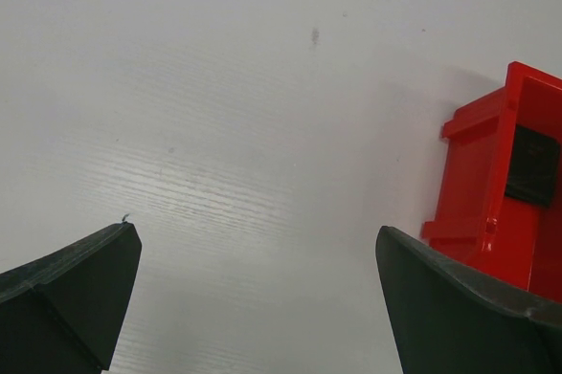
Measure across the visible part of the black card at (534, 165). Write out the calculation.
Actual size ≈ 6.2 cm
Edges: (528, 203), (540, 133)
Apparent size = √((540 − 528)² + (203 − 133)²) = 71 px
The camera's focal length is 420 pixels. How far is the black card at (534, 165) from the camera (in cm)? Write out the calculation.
Depth = focal length × actual size / apparent size = 420 × 6.2 / 71 = 36.7 cm
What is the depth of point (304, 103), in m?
0.339
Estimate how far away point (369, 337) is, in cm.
32.2
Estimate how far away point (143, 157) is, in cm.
30.7
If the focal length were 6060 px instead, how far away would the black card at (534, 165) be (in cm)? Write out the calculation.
Depth = focal length × actual size / apparent size = 6060 × 6.2 / 71 = 529.2 cm
